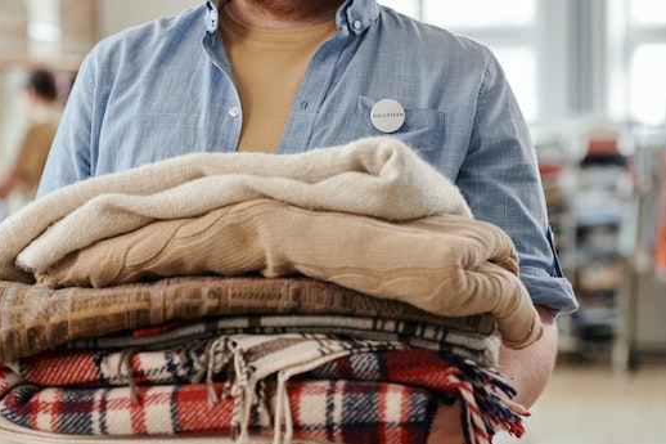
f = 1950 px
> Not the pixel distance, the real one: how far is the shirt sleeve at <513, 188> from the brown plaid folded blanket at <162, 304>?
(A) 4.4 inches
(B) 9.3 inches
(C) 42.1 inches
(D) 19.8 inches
(D)
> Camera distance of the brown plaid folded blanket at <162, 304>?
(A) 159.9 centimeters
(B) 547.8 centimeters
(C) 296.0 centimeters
(A)
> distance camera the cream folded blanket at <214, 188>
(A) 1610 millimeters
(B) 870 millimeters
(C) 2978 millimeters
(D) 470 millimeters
(A)
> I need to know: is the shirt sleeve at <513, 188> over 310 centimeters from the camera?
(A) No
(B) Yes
(A)
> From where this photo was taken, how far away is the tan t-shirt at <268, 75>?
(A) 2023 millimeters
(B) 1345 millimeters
(A)
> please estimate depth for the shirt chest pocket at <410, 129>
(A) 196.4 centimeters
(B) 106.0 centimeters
(A)
